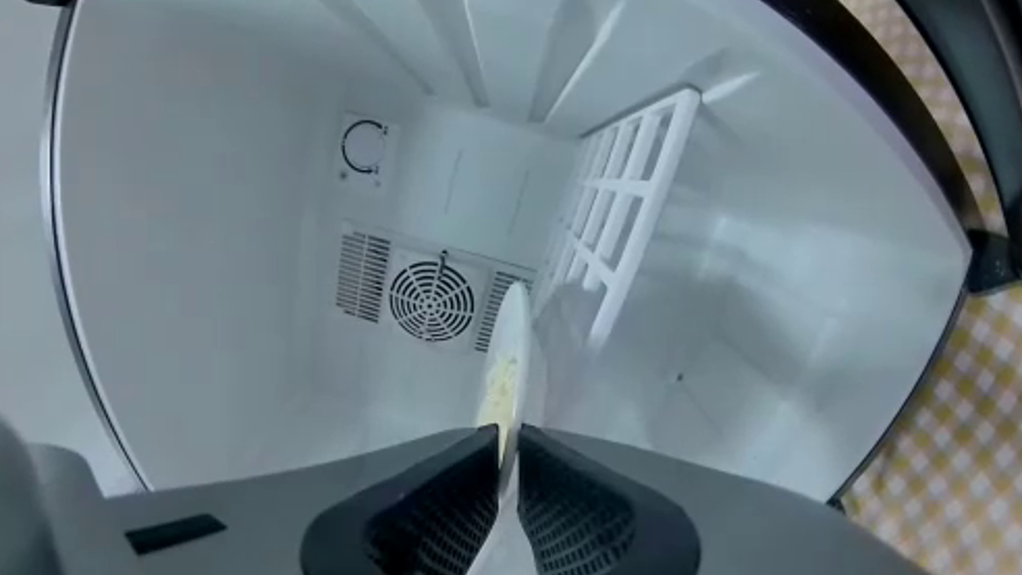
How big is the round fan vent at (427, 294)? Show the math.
Physical size ~ 8.0 cm
Edges: (408, 265), (454, 334)
Size in the image = sqrt((454 - 408)**2 + (334 - 265)**2) = 83 px
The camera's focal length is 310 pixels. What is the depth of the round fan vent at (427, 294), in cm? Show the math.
Depth = focal length * physical size / size in the image = 310 * 8.0 / 83 = 29.9 cm
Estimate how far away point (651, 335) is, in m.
0.309
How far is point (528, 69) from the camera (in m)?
0.117
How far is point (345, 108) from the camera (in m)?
0.232
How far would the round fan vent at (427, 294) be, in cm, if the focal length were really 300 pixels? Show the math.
Depth = focal length * physical size / size in the image = 300 * 8.0 / 83 = 28.9 cm
